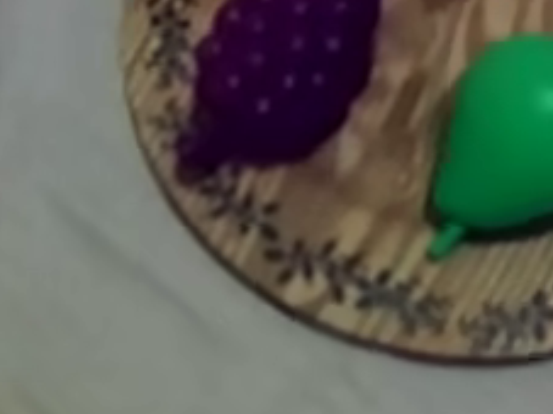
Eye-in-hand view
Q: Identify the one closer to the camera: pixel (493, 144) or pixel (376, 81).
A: pixel (493, 144)
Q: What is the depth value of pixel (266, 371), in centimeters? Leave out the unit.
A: 40.5
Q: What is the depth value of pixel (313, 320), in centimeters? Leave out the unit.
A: 40.0
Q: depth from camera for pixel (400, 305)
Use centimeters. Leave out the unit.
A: 39.2
